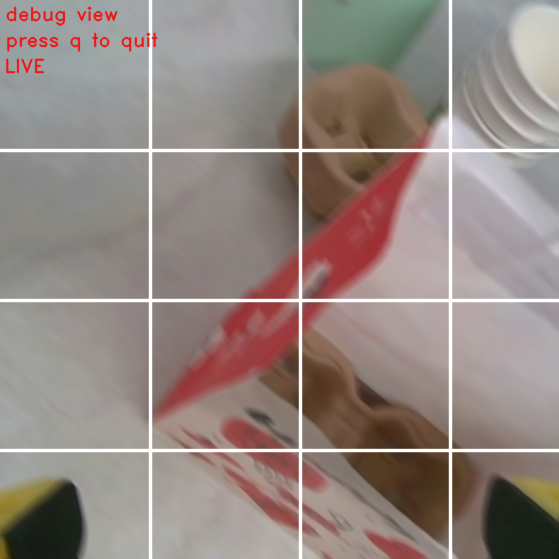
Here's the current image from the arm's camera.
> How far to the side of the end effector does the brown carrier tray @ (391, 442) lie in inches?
right by 3.3 inches
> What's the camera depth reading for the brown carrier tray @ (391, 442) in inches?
15.1 inches
